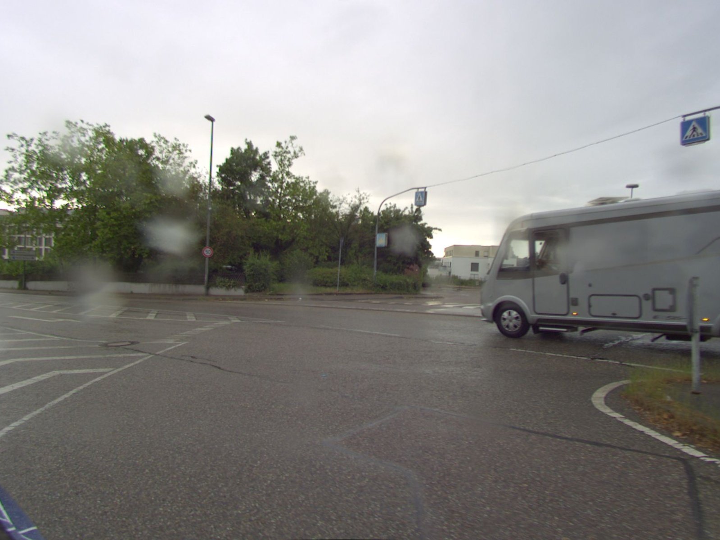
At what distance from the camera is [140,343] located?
31.1 ft

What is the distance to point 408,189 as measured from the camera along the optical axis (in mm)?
25148

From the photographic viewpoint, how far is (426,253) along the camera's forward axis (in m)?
33.9

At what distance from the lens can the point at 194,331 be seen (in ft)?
36.8

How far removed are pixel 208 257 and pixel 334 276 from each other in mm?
7757

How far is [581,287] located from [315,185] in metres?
25.8

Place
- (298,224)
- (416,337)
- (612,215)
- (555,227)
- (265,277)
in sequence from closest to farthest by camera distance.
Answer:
(612,215) → (555,227) → (416,337) → (265,277) → (298,224)

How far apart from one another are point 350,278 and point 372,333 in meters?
16.6

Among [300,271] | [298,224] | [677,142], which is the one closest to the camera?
[677,142]

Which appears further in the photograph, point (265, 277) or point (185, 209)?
point (185, 209)

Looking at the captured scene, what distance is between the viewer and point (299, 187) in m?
33.2

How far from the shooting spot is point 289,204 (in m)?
33.4

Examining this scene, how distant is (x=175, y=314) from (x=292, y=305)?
483 centimetres

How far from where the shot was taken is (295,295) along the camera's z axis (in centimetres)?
2514

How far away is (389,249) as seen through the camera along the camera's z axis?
32756 millimetres

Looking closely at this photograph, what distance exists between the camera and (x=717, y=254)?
709cm

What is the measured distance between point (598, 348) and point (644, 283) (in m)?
1.34

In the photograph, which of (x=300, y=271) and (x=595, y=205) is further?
(x=300, y=271)

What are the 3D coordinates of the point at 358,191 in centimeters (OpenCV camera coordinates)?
(-14, -539, 3168)

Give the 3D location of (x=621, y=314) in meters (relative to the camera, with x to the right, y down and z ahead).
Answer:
(4.60, 0.76, 8.08)

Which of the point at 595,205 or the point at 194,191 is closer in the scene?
the point at 595,205

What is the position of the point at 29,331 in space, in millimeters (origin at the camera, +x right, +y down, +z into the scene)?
(-8760, 1584, 11649)

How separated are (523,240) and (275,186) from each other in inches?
1051
